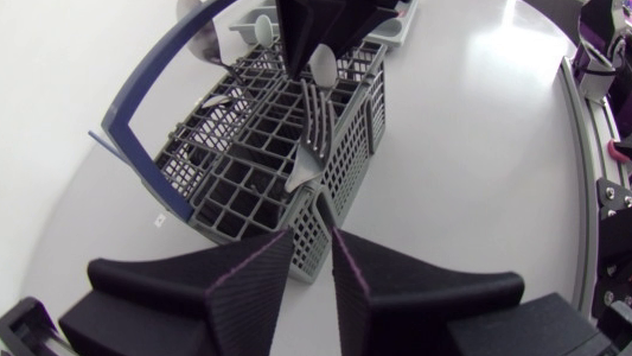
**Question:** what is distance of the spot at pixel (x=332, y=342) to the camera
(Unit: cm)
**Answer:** 21.3

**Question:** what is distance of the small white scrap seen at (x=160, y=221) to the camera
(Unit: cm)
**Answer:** 32.5

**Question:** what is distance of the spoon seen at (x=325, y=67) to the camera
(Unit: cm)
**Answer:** 19.6

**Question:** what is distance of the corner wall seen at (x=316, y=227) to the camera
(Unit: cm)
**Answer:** 20.2

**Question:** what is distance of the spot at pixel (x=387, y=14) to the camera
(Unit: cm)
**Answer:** 17.3

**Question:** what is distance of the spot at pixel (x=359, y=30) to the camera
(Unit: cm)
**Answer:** 18.7

